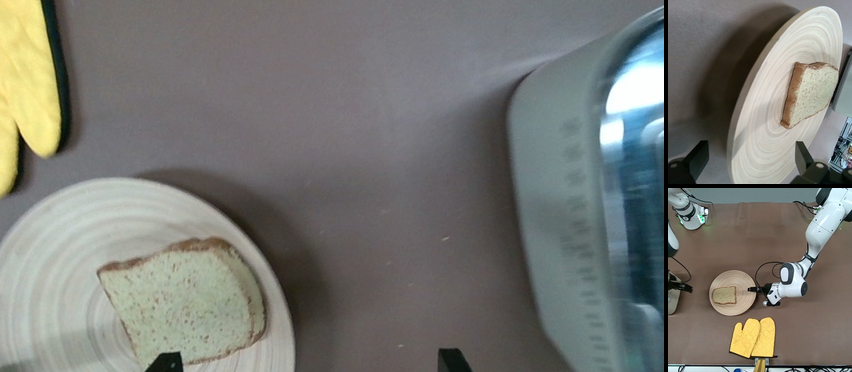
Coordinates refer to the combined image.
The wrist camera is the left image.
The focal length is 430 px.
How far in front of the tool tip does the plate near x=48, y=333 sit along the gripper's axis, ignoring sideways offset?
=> ~24.4 cm
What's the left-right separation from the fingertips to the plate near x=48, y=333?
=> left: 26.9 cm
